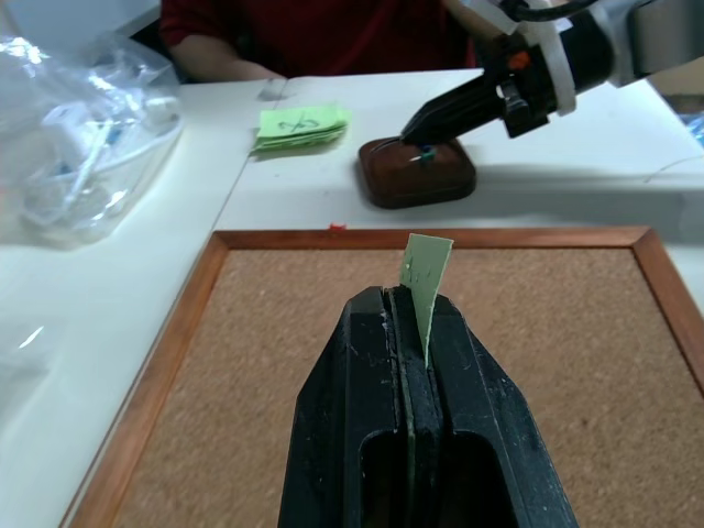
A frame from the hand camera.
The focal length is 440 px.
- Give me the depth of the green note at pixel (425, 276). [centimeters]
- 8.1 centimeters
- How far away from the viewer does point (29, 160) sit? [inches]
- 13.2 inches
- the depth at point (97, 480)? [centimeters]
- 19.7 centimeters
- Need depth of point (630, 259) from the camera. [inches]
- 10.3 inches
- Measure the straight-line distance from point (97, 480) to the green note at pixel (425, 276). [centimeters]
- 20.0 centimeters
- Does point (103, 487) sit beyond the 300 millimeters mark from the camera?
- no
